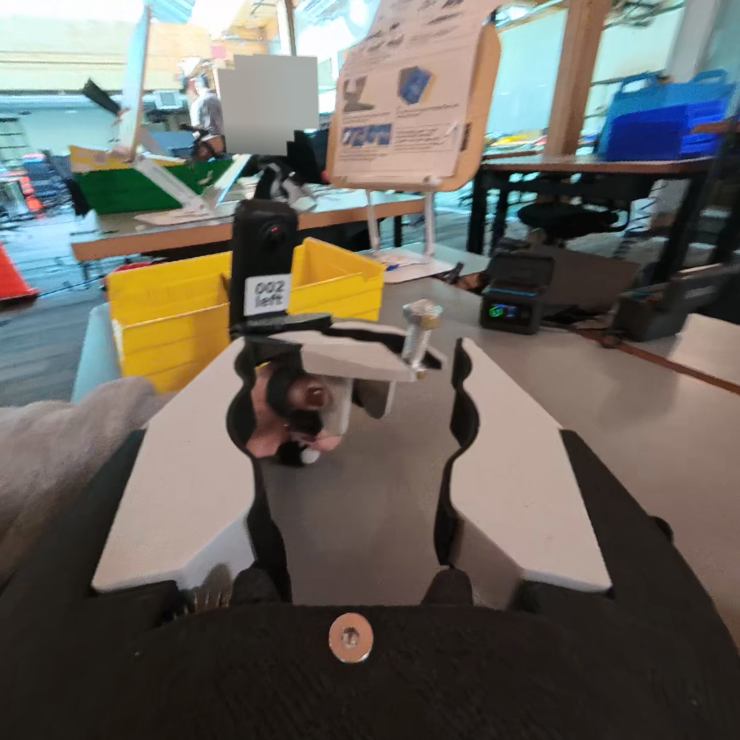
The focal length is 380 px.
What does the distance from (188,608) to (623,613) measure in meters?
0.068

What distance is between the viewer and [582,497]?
0.075m

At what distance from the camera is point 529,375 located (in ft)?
1.396

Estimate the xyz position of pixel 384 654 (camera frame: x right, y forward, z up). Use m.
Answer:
(0.002, 0.049, -0.036)

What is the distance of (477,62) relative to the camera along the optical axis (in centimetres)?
60.3

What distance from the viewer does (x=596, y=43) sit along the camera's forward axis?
2.373m

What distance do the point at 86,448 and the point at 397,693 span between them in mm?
269

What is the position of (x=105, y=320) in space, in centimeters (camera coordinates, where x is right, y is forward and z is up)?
(-43.7, 61.4, 8.2)

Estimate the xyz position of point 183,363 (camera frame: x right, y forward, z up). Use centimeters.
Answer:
(-18.0, 36.3, 0.7)

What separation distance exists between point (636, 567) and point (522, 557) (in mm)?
18

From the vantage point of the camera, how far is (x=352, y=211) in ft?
2.814

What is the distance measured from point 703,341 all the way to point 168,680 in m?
0.603

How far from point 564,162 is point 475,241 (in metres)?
0.706

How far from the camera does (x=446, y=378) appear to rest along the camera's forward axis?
0.426m

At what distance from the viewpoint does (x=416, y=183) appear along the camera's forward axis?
2.210 feet

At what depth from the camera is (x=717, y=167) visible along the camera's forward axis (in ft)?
4.187

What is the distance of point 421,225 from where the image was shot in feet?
14.143

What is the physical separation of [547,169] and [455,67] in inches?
56.09
